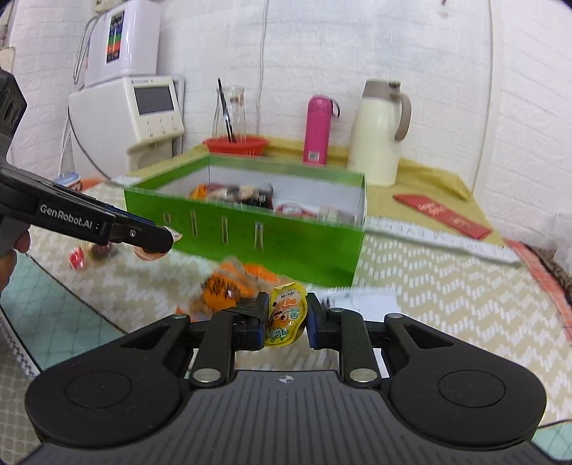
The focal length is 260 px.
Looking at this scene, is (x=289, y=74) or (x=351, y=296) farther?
(x=289, y=74)

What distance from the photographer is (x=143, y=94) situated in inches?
25.34

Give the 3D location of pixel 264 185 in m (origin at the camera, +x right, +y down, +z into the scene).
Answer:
(-0.037, -0.080, 0.446)

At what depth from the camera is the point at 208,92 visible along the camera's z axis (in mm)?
764

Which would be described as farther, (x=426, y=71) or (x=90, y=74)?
(x=90, y=74)

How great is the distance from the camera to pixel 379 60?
1.885ft

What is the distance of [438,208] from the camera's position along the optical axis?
1.614 ft

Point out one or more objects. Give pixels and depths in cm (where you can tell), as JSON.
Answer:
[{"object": "red envelope", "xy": [443, 215], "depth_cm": 45.9}, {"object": "orange snack bag", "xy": [222, 290], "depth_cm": 18.1}, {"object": "water dispenser", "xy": [132, 122]}, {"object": "white packet", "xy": [358, 304]}, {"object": "yellow jelly cup", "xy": [286, 317], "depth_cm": 12.5}, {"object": "small snack packet", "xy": [77, 259], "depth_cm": 23.7}]

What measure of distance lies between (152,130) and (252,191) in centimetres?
54.8

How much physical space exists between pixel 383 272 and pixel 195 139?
79.8 cm

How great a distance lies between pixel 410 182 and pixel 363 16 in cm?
48.9

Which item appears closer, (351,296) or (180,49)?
(351,296)

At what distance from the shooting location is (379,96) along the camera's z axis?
533 mm

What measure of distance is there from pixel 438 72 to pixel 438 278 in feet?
1.943

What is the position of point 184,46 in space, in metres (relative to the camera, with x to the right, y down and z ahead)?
(-0.355, -0.648, 0.712)

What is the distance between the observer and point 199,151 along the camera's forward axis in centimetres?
80.4

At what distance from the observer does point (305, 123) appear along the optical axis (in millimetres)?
718

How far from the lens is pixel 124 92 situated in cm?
58.9
